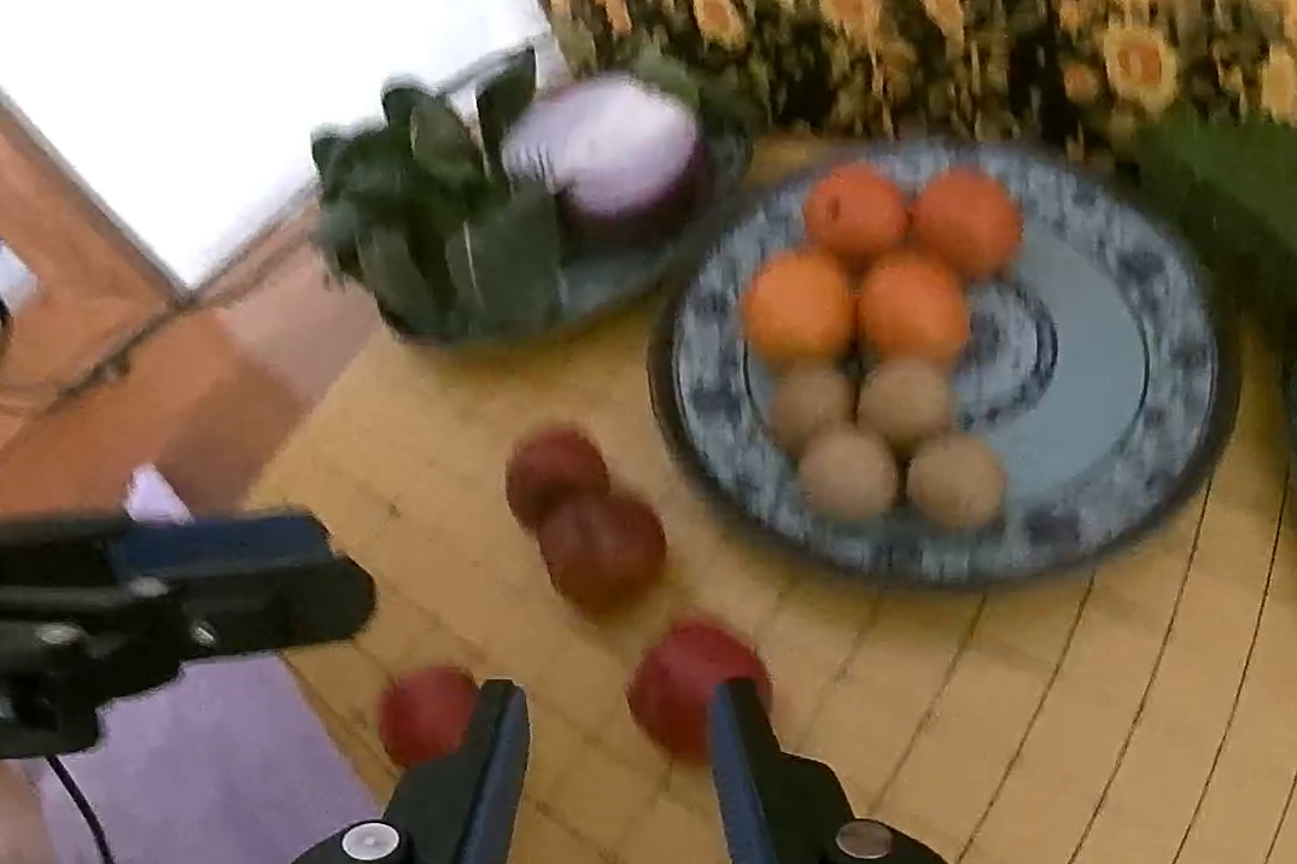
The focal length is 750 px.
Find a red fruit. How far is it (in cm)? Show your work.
Pixel: (678, 677)
Edge pixels: (649, 736), (744, 641)
Size in the image = sqrt((744 - 649)^2 + (736 - 641)^2) = 134 px
Physical size ≈ 3.0 cm
Distance = focal length * physical size / size in the image = 750 * 3.0 / 134 = 16.8 cm
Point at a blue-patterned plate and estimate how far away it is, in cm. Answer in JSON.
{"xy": [1100, 366], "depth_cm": 17.3}
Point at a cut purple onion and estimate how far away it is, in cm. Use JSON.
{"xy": [624, 153], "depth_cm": 23.8}
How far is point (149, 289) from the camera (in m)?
0.484
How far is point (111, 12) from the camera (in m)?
0.321
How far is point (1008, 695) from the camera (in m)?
0.150
